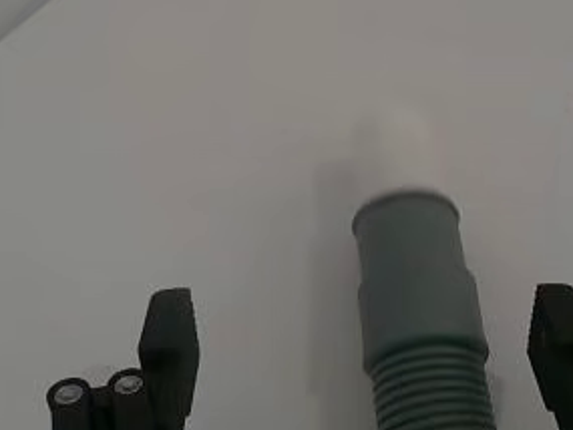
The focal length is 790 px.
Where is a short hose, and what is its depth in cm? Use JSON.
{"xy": [429, 390], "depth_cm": 14.4}
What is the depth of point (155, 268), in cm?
17.3
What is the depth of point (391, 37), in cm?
21.7
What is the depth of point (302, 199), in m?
0.185
